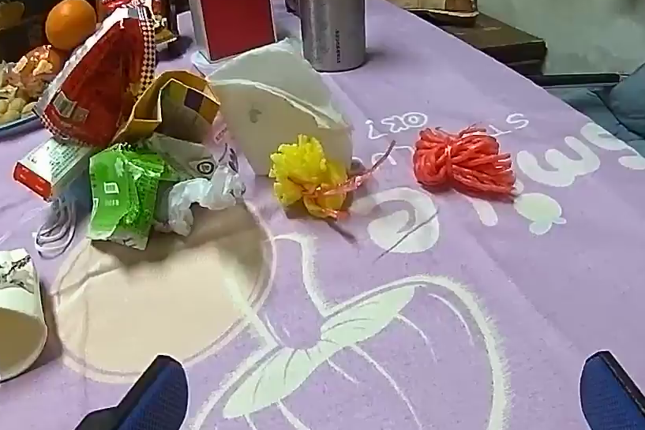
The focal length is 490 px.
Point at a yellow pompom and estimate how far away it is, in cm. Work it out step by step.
Position in the image: (305, 170)
Edge pixels: (275, 150), (342, 211)
Apparent size = √((342 - 275)² + (211 - 150)²) = 91 px
True size ≈ 5.7 cm
Distance from the camera = focal length · true size / apparent size = 490 · 5.7 / 91 = 30.7 cm
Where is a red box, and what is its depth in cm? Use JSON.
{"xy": [234, 0], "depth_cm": 54.0}
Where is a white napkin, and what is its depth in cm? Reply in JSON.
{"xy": [282, 112], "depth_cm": 30.5}
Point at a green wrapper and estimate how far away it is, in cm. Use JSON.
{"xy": [119, 189], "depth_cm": 27.8}
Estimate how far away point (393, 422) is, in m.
0.20
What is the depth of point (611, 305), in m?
0.24
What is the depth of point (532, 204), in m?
0.32
